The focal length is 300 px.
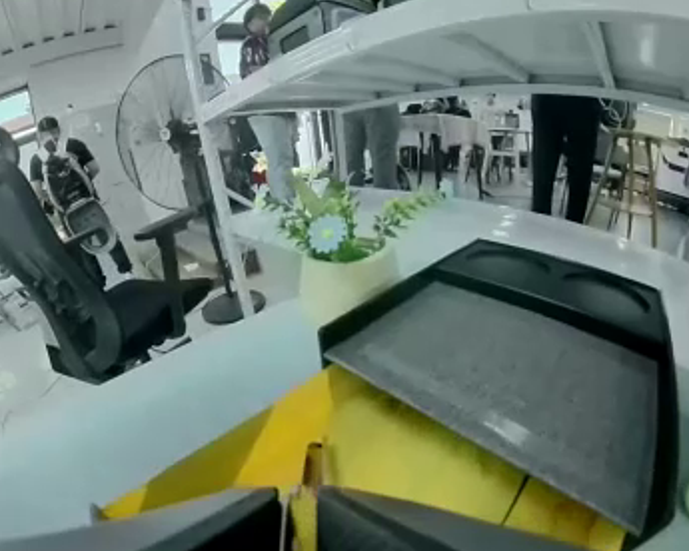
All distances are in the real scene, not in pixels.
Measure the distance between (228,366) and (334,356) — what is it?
0.140 m

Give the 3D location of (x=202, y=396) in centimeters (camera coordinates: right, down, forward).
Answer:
(-12.7, 10.7, 23.6)

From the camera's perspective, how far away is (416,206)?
36.7cm

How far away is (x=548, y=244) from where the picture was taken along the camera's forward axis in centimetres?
60.5

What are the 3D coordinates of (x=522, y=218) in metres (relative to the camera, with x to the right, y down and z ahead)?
(0.484, -0.167, 0.799)

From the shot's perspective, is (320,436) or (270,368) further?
(270,368)

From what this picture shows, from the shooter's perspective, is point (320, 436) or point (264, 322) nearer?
point (320, 436)

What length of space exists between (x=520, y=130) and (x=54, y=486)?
479.5 cm

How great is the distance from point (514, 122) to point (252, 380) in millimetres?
4599

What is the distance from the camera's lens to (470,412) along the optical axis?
145 mm

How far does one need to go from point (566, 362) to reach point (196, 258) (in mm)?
2708

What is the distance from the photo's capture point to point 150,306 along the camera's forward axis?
2.915 ft

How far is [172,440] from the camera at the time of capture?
0.191 metres

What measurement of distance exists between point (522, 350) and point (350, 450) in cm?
13.2

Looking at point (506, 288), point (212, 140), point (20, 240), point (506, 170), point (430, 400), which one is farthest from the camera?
point (506, 170)

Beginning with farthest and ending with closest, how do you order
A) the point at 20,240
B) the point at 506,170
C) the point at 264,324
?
the point at 506,170 → the point at 20,240 → the point at 264,324

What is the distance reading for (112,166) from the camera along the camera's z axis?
2705 millimetres

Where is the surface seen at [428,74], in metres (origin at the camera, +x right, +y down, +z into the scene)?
(0.231, -0.534, 0.759)

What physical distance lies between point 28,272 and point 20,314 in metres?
2.133

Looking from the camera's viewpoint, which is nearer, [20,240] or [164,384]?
[164,384]

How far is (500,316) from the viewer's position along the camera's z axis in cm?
22.2

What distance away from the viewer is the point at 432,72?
73.3cm

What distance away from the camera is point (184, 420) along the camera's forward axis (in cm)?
21.1
